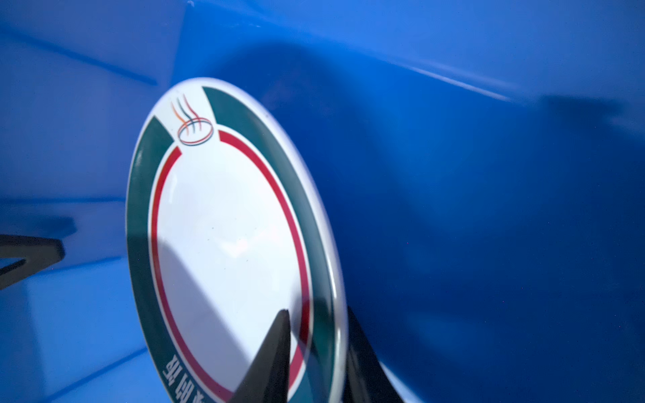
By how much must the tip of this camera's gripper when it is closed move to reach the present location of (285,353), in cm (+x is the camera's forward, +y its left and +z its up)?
(-1.5, 0.9, -0.3)

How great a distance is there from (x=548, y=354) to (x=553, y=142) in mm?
58

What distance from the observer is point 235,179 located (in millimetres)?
118

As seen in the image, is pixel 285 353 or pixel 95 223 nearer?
pixel 285 353

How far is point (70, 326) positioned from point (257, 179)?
0.172 m

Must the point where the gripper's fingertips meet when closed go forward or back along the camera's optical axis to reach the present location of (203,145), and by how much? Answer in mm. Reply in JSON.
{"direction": "forward", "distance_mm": 32}

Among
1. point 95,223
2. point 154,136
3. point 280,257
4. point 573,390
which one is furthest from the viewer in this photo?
point 95,223

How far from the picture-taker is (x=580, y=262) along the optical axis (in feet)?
0.206

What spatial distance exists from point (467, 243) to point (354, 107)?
61 millimetres

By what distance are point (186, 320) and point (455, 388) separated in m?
0.153

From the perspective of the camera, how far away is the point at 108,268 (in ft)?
0.658

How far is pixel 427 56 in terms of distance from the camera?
75 mm

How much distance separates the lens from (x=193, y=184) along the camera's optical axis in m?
0.140

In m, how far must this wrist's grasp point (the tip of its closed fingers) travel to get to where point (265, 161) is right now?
0.066

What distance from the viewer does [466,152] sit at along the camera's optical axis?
0.241 ft

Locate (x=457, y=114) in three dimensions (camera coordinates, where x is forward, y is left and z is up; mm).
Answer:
(73, -47, 24)

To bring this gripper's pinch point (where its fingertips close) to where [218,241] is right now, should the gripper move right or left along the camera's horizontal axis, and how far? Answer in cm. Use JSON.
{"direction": "left", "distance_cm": 5.5}

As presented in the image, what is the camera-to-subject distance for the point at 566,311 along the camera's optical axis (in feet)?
0.212

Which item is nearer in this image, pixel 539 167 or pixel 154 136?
pixel 539 167

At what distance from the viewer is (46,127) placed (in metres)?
0.147

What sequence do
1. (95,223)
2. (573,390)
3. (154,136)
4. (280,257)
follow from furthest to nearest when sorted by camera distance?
(95,223)
(154,136)
(280,257)
(573,390)

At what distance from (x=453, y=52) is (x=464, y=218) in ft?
0.165

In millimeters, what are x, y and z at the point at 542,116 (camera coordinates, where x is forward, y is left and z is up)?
(64, -65, 20)

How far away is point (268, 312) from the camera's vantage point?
0.116 m

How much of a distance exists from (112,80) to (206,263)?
0.454 ft

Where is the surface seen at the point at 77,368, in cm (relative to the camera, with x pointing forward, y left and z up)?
(13.6, 14.2, -10.1)

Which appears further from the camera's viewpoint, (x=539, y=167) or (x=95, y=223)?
(x=95, y=223)
